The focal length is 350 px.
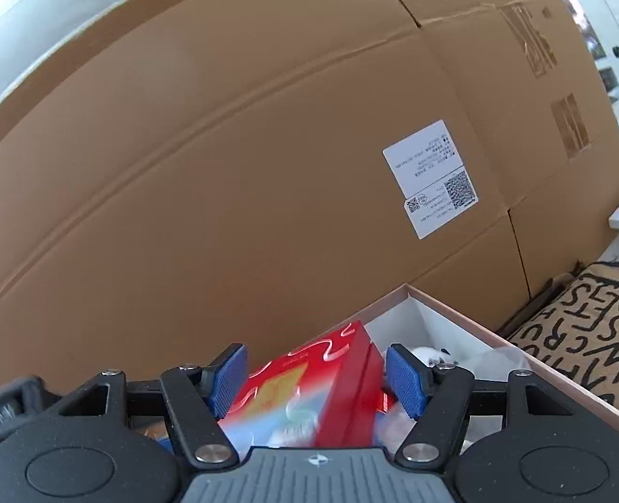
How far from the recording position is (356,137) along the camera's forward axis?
29.2 cm

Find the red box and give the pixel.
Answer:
[308,395]

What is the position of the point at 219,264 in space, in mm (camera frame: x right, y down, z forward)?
(-75, 10, 289)

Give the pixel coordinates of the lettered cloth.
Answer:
[615, 338]

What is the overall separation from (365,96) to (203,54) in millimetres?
147

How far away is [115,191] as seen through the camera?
0.264 meters

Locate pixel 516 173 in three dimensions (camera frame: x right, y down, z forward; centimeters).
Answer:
(22.3, -8.7, 32.9)

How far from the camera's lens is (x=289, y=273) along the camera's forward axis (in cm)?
30.0

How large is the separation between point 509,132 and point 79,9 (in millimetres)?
1505

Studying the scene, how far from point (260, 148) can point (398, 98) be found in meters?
0.134

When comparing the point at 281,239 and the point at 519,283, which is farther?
the point at 519,283

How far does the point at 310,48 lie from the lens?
27.4cm

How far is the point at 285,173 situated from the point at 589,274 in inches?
14.58

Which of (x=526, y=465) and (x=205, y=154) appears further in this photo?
(x=205, y=154)

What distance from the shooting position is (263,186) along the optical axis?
28.5 cm

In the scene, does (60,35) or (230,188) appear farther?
(60,35)

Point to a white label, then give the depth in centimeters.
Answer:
[431, 178], 31.0 centimeters

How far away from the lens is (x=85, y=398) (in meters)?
0.069

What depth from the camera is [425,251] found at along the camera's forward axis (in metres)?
0.319

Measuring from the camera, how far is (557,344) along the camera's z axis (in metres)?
0.279
